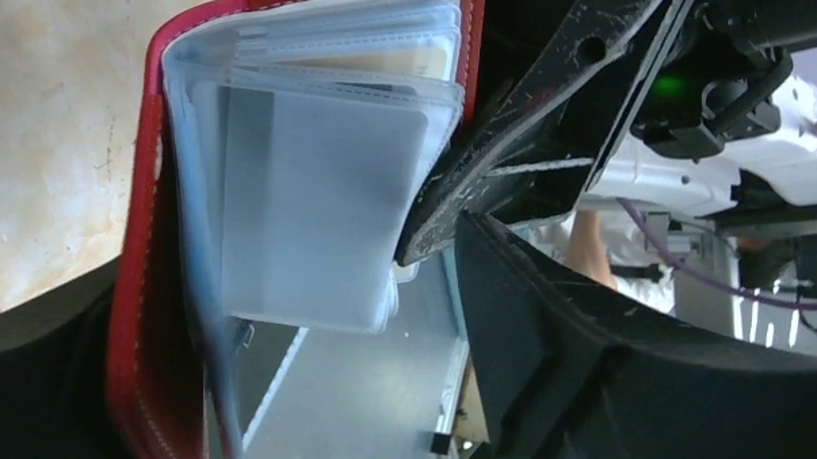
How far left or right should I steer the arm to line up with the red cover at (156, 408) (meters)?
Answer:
Left by 0.025 meters.
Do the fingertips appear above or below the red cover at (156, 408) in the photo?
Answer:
Above.
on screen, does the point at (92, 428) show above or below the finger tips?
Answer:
Below.
